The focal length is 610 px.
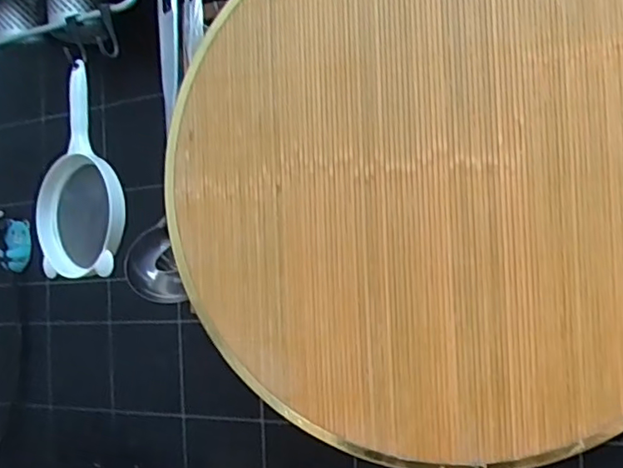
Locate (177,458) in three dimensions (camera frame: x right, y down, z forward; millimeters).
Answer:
(-161, 270, 740)

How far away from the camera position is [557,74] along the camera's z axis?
46.8 cm

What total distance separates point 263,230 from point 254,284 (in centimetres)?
4.6

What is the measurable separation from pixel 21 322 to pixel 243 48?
1.782 feet

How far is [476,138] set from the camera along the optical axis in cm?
47.7

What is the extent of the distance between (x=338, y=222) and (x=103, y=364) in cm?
44.4

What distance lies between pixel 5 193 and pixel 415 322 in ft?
2.23

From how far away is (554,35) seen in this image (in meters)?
0.47

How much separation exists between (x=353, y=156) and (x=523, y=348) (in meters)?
0.20

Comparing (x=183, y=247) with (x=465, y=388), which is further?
(x=183, y=247)

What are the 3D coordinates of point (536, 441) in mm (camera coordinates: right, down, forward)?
(170, 157, 465)

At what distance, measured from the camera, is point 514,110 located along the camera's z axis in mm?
474

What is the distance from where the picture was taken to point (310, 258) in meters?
0.50

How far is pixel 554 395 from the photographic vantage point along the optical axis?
0.46 m

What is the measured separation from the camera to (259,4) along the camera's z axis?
0.52 meters

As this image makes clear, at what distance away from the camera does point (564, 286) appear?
0.46m

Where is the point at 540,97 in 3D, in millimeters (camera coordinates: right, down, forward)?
(175, -104, 470)

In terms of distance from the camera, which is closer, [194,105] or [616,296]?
[616,296]

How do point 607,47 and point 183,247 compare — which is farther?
point 183,247

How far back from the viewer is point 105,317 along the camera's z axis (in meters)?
0.79

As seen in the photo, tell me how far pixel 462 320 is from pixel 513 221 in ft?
0.28
